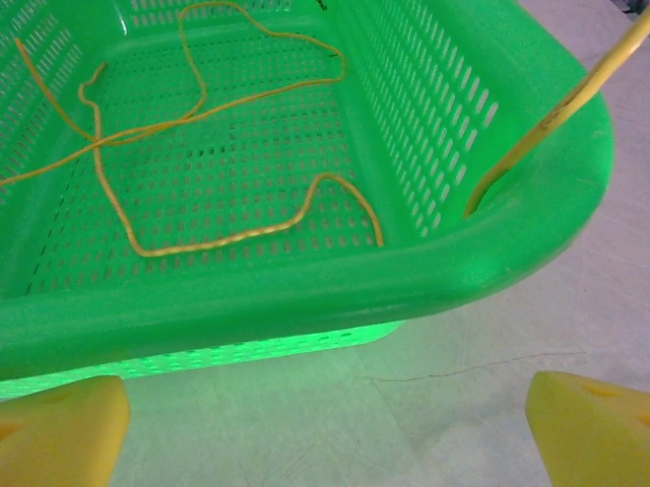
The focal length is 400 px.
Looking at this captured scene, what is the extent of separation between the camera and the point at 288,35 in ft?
1.06

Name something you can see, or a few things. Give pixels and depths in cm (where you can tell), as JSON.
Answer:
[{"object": "yellow cable", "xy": [204, 245]}, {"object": "green basket", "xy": [306, 294], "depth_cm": 7.1}]

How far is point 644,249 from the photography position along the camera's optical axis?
0.600ft

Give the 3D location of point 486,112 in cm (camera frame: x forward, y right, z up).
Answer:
(12.1, 5.1, 4.1)

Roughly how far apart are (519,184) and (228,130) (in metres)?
0.21

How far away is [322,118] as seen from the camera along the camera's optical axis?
25.4 cm

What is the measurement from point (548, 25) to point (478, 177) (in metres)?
0.29

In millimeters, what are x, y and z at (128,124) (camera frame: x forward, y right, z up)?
(268, -130, 82)

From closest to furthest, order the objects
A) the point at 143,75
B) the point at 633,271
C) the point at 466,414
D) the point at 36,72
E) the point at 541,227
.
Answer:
the point at 541,227 → the point at 466,414 → the point at 633,271 → the point at 36,72 → the point at 143,75

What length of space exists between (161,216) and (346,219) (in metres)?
0.10

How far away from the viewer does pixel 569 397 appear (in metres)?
0.08

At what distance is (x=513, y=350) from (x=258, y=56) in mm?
276

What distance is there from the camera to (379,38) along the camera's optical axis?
221 millimetres

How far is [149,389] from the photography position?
15.8cm

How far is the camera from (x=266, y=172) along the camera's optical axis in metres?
0.23

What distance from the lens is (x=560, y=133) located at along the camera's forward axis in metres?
0.09

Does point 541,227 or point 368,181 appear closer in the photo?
point 541,227

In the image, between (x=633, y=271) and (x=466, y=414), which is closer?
(x=466, y=414)
